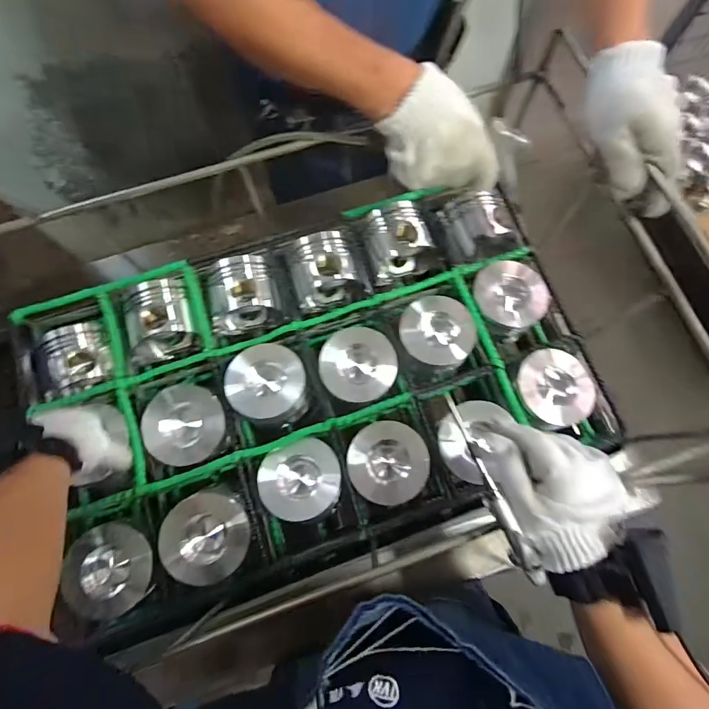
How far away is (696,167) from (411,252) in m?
1.25

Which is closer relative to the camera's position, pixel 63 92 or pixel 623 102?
pixel 623 102

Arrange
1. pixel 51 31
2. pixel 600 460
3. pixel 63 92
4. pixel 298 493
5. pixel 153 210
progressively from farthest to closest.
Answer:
1. pixel 153 210
2. pixel 63 92
3. pixel 51 31
4. pixel 298 493
5. pixel 600 460

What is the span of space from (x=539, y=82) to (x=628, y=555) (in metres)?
0.56

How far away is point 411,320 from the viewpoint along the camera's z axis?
2.046 ft

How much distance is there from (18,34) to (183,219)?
20.68 inches

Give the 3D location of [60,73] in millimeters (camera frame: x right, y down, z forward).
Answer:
(-595, -569, 842)

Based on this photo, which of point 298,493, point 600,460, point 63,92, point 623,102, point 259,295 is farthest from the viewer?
point 63,92

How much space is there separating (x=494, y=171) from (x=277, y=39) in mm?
264

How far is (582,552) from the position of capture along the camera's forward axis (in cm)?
33.5

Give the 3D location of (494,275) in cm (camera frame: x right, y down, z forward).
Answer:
(21.9, -12.4, 62.6)

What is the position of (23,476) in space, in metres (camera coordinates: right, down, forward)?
(-0.298, 0.110, 0.378)

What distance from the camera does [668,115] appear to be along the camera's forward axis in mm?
393

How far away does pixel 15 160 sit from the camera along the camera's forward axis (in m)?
0.95

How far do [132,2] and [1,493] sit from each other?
36.08 inches

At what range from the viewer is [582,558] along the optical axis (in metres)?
0.34

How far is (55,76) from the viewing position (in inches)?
33.18

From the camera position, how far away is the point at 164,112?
0.98 m

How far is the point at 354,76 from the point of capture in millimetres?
413

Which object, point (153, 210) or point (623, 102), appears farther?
point (153, 210)

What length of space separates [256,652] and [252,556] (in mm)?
121

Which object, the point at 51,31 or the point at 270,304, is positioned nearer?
the point at 270,304

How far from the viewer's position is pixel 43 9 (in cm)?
75.4
